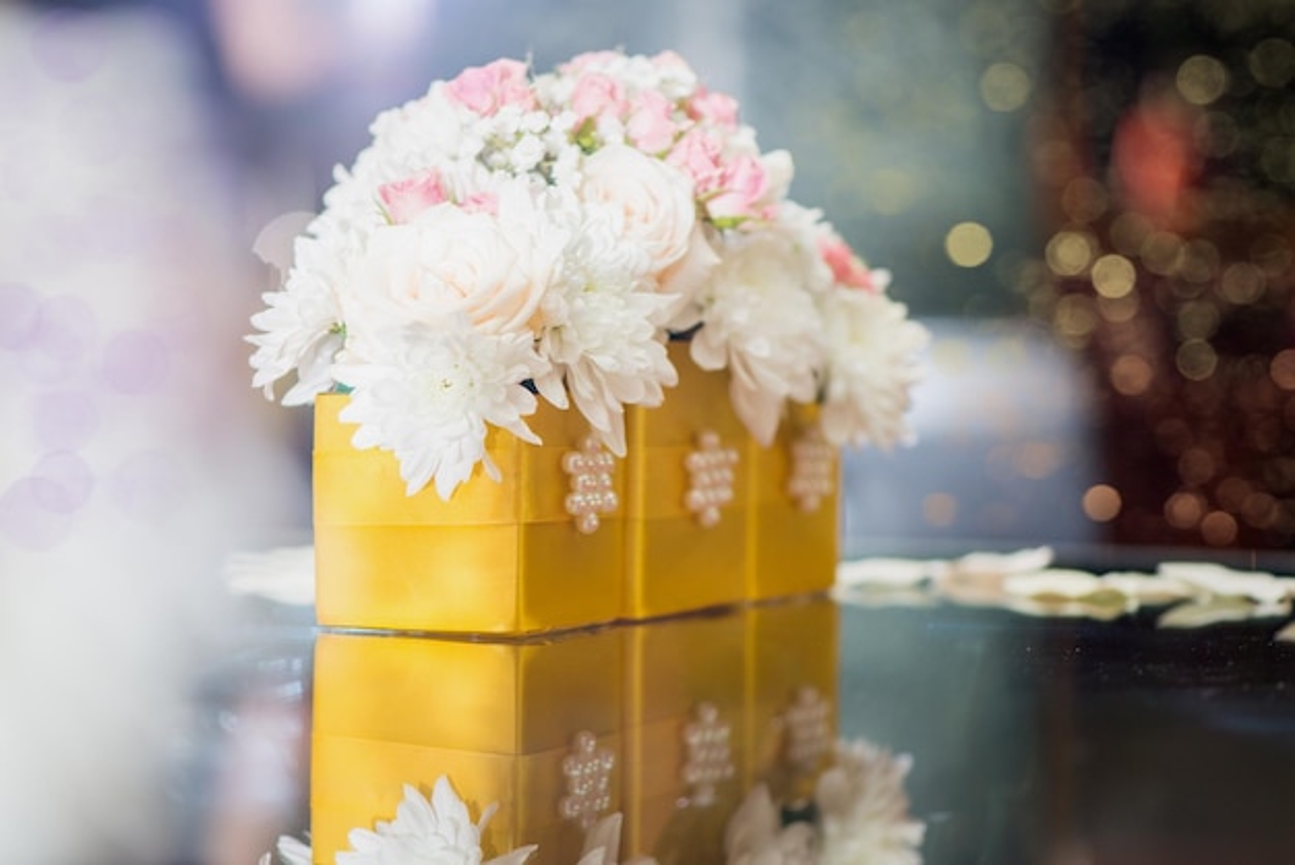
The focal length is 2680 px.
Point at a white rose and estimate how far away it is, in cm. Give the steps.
Position in the image: (449, 274)
Opposite edges: (344, 288), (555, 259)
Span in pixels = sqrt((555 - 344)**2 + (288 - 259)**2) = 213 px
Actual span ~ 6.4 cm
Depth = focal length * actual span / span in pixels = 2680 * 6.4 / 213 = 80.5 cm
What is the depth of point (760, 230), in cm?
93.8
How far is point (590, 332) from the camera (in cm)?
82.5
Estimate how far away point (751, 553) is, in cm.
99.9
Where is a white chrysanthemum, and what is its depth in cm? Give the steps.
Position in the image: (605, 327)
Opposite edges: (598, 207), (613, 452)
Span in pixels = sqrt((613 - 598)**2 + (452 - 207)**2) = 245 px
Actual span ~ 7.6 cm
Depth = focal length * actual span / span in pixels = 2680 * 7.6 / 245 = 83.1 cm
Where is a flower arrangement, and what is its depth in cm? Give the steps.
Position in the image: (571, 270)
Opposite edges: (292, 270), (882, 276)
Span in pixels = sqrt((882 - 292)**2 + (276 - 270)**2) = 590 px
Actual span ~ 19.0 cm
Depth = focal length * actual span / span in pixels = 2680 * 19.0 / 590 = 86.3 cm
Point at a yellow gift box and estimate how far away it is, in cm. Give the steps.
Position in the image: (460, 539)
Opposite edges: (315, 526), (621, 551)
Span in pixels = sqrt((621 - 315)**2 + (551 - 526)**2) = 307 px
Actual span ~ 9.8 cm
Depth = focal length * actual span / span in pixels = 2680 * 9.8 / 307 = 85.6 cm
